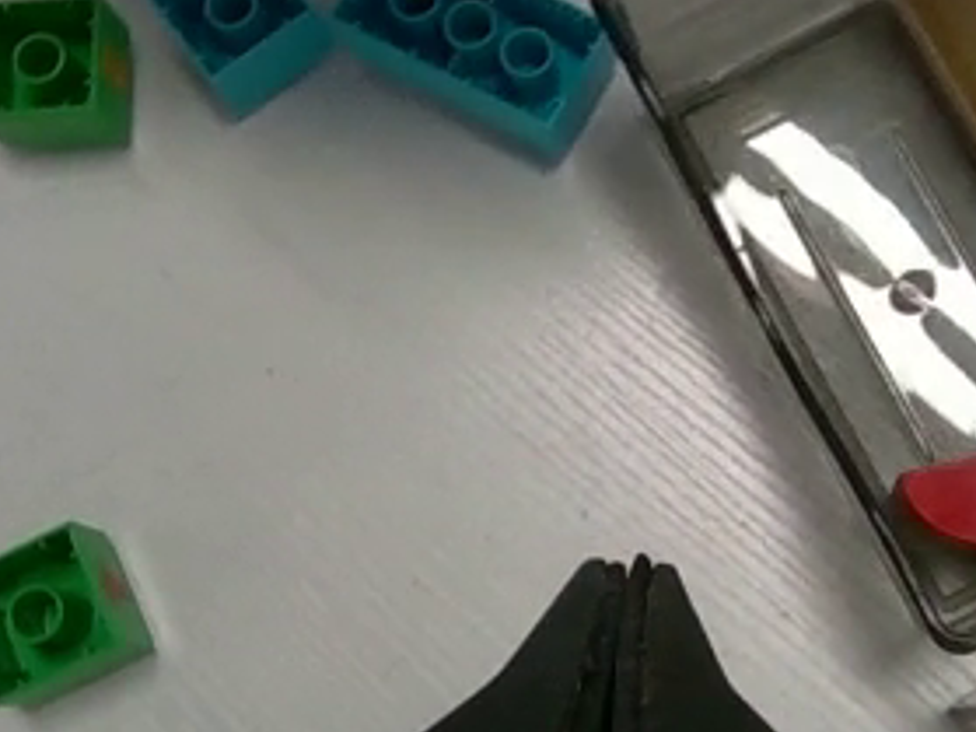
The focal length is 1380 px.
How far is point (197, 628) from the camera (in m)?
0.329
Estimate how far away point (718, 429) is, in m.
0.336
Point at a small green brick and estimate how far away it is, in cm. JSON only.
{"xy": [50, 64], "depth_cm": 34.7}
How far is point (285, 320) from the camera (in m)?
0.344
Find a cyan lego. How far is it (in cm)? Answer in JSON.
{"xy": [449, 22], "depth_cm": 33.6}
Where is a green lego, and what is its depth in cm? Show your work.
Position in the image: (50, 618)
Edges: (19, 548), (77, 683)
Span in the image = sqrt((77 - 19)^2 + (683 - 548)^2) = 147 px
True span: about 3.4 cm
Distance from the camera = focal length * true span / span in the image = 1380 * 3.4 / 147 = 31.9 cm
